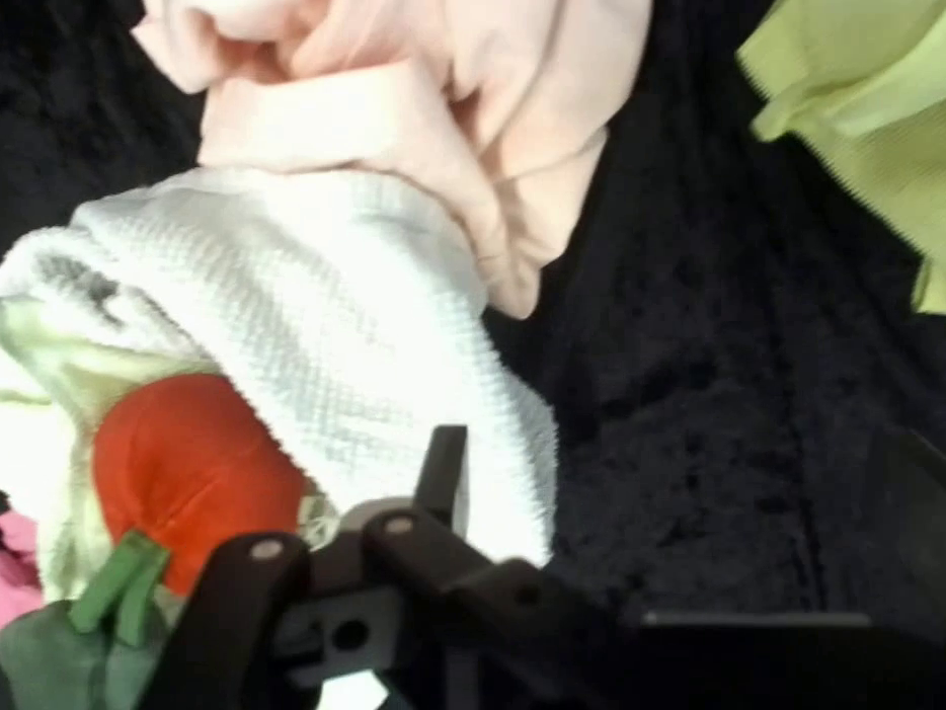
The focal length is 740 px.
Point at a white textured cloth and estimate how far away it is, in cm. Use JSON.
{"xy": [290, 278], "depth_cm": 25.9}
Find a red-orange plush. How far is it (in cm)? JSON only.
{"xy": [200, 483], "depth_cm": 24.8}
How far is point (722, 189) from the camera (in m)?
0.293
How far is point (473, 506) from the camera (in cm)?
26.4
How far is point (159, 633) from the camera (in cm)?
25.6
